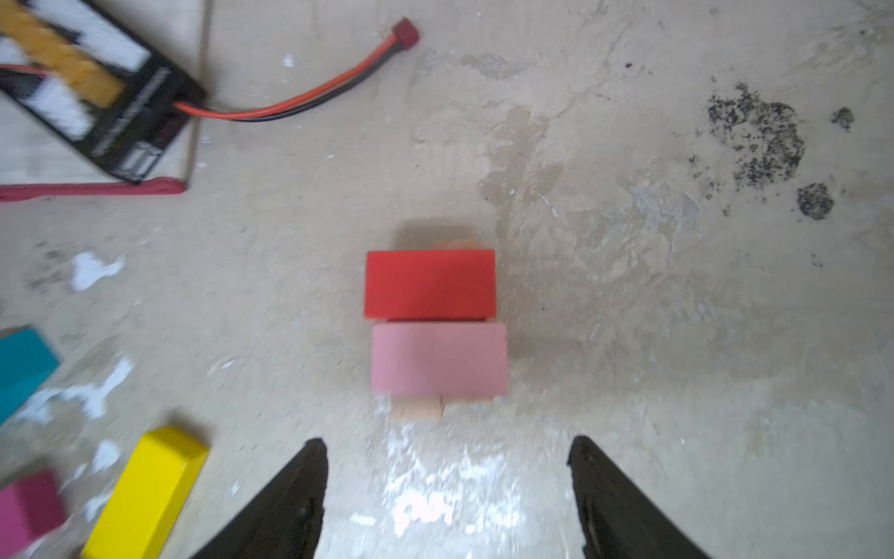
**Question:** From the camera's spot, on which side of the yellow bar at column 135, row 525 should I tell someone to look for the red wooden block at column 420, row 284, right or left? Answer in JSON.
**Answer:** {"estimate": "right"}

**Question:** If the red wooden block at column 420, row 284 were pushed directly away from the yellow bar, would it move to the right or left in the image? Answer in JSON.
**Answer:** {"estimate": "right"}

